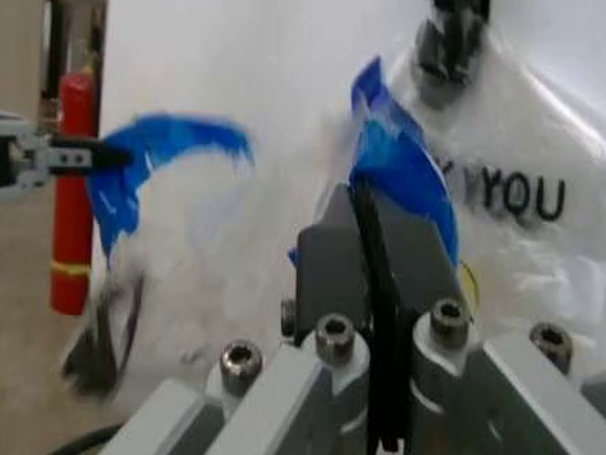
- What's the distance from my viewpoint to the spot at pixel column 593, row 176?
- roughly 37.5 cm
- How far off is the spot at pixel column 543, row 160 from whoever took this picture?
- roughly 40.5 cm
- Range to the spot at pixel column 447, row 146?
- roughly 47.3 cm
